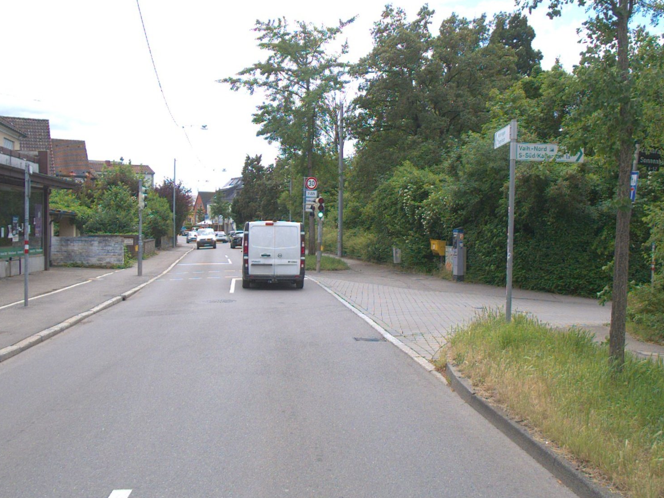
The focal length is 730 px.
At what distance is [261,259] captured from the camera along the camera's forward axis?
20.6 m

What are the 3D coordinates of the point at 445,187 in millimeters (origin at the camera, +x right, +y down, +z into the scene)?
(4000, -2072, 25733)

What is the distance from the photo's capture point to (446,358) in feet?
28.5

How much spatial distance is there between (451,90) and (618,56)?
28.5 meters

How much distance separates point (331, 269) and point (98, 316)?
18151mm

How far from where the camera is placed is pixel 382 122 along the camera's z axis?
124ft

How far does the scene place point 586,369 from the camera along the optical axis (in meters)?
6.78

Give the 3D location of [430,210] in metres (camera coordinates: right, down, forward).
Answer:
(3.86, -1.43, 28.50)

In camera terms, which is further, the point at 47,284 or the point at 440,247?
the point at 440,247

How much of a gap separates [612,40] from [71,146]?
74.2 m

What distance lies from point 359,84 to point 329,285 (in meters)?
17.2

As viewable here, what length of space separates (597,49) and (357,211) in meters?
41.6

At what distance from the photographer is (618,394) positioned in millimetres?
6018

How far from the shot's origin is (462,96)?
3609cm

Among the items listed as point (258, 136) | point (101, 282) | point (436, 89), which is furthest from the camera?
point (258, 136)

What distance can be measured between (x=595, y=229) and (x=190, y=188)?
56.4 metres

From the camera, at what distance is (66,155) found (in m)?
73.0

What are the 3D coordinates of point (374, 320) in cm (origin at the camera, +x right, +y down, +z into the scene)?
(81, 129, 1388)

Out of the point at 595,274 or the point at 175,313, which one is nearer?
the point at 175,313

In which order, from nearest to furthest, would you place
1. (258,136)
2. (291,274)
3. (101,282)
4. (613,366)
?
1. (613,366)
2. (291,274)
3. (101,282)
4. (258,136)

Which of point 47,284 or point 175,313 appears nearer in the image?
point 175,313

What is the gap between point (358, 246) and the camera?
41558mm

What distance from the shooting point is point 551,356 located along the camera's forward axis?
769cm
